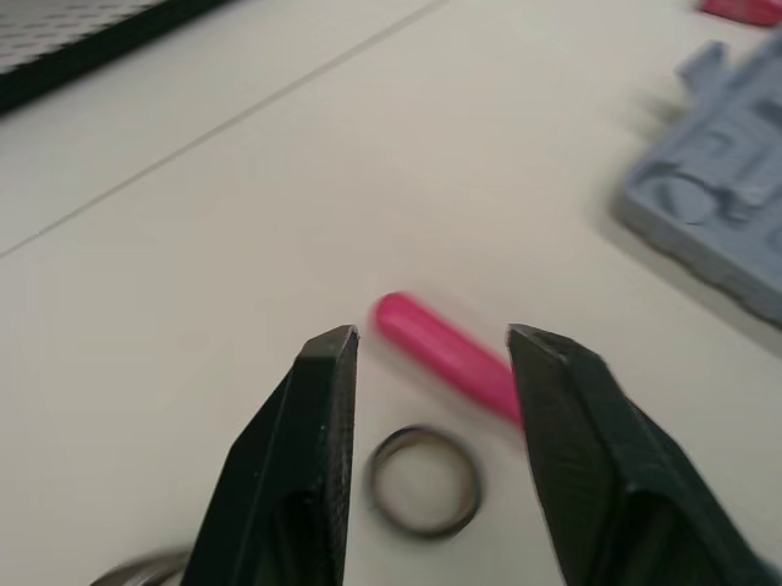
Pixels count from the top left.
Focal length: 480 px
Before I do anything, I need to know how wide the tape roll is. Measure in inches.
Approximately 1.6 inches.
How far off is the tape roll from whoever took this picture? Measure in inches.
7.1 inches or so.
